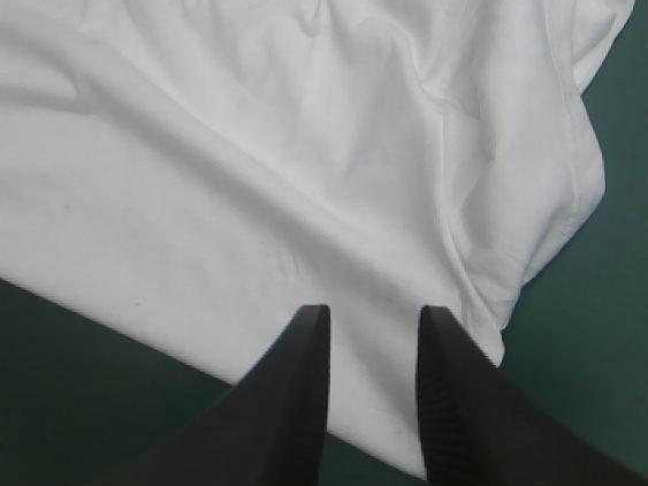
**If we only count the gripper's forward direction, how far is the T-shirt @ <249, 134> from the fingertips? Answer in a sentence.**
The remaining forward travel before the fingers are even with the T-shirt @ <249, 134> is 21.2 centimetres.

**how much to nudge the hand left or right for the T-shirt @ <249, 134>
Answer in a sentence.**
The left/right gap between the gripper fingers and the T-shirt @ <249, 134> measures 6.9 centimetres left.

